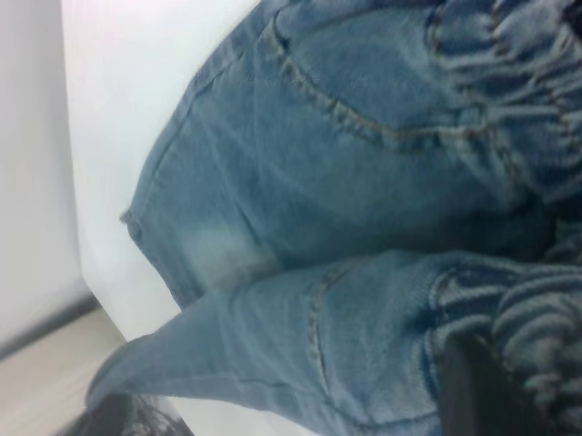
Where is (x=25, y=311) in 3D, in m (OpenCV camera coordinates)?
(-0.461, 0.156, 0.988)

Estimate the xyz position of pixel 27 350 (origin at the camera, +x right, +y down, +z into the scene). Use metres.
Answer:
(-0.476, 0.234, 1.029)

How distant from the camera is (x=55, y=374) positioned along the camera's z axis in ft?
3.371

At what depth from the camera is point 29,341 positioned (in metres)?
1.058

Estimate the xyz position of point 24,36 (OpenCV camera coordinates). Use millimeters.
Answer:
(-246, -175, 523)

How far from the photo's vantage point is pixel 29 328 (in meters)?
1.037

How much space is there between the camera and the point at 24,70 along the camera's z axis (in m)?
0.560

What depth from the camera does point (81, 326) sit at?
1.081 meters

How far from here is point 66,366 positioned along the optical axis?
3.413 feet

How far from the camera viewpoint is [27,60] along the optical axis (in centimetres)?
55.1

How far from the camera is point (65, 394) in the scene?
1022 mm

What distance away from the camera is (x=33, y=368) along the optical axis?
1.017 metres
